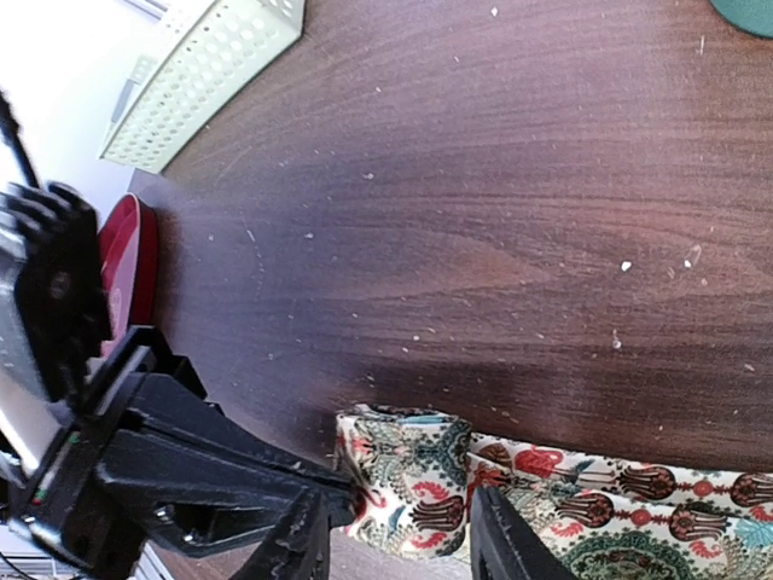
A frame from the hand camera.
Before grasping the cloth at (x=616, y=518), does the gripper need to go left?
No.
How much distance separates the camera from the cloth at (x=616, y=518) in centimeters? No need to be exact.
10 cm.
